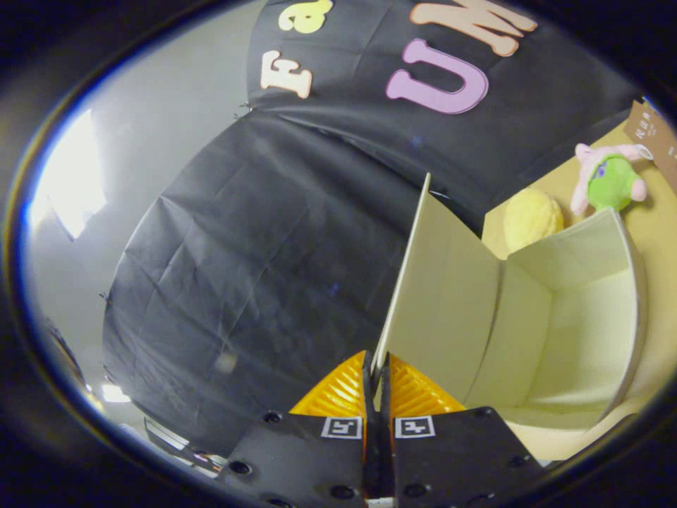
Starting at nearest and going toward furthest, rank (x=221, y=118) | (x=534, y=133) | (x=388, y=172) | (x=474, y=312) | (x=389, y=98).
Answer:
(x=474, y=312) < (x=534, y=133) < (x=389, y=98) < (x=388, y=172) < (x=221, y=118)

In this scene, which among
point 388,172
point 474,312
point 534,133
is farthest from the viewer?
point 388,172

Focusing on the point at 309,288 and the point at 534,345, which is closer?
the point at 534,345

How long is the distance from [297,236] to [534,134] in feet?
2.978

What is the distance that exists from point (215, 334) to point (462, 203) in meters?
1.146

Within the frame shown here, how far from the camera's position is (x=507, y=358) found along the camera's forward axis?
20.4cm

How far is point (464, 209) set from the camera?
2.996 ft

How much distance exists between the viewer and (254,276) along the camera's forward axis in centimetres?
73.7

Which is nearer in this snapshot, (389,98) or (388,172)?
(389,98)

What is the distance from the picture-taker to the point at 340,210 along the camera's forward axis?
84.9 cm

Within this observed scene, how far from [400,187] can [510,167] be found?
455mm

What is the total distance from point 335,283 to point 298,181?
0.482 meters

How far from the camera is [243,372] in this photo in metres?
0.623

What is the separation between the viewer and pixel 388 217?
2.896 feet

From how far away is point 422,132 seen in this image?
2.373 feet

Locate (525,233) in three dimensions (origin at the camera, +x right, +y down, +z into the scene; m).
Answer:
(0.400, -0.056, 0.381)

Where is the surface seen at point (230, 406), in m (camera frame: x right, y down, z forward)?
(-0.413, 0.590, 0.570)

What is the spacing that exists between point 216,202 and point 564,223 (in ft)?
3.657

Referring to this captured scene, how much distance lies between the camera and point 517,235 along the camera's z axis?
1.339 feet

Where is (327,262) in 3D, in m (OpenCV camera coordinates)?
(-0.038, 0.031, 0.779)

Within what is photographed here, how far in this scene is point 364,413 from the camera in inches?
2.84

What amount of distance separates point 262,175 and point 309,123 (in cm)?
39.1

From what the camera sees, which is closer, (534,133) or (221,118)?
(534,133)
